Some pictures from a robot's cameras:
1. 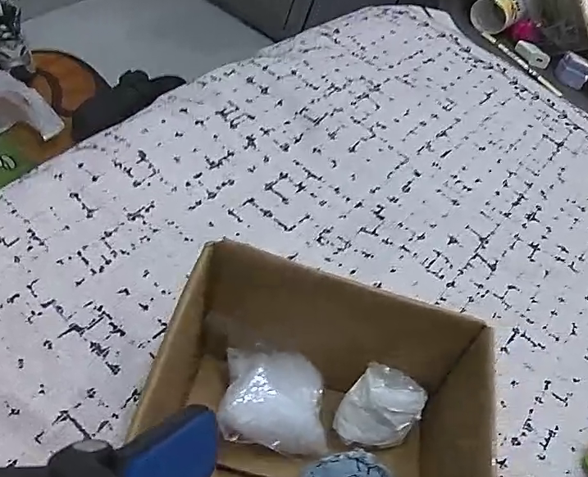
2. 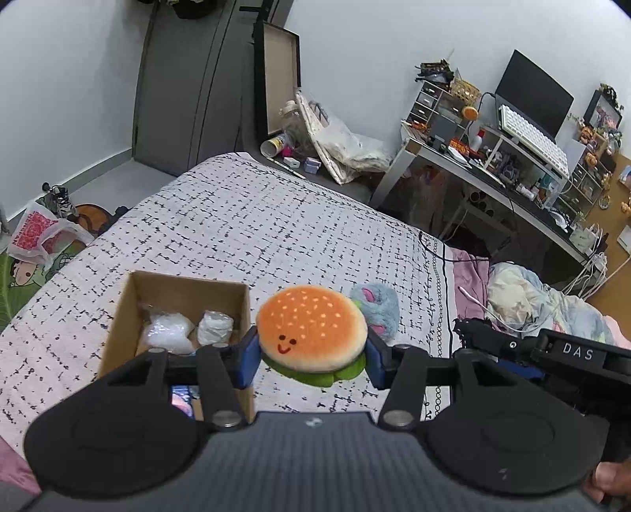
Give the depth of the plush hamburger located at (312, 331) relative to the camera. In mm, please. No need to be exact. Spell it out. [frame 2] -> one hundred eighteen millimetres
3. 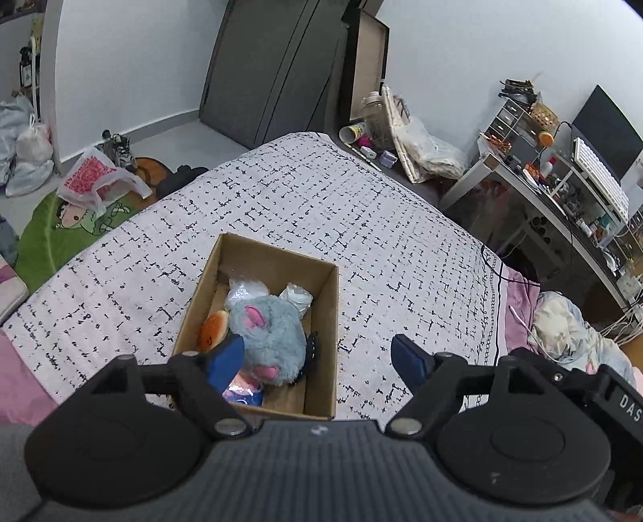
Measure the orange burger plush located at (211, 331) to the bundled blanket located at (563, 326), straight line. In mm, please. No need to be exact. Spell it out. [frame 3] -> seven hundred eighty millimetres
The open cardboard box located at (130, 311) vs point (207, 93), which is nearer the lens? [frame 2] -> the open cardboard box located at (130, 311)
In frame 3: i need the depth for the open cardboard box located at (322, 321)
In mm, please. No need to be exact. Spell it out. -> three hundred sixty-two millimetres
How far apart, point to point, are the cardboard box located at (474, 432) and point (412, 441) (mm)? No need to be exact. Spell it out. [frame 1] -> seventy-three millimetres
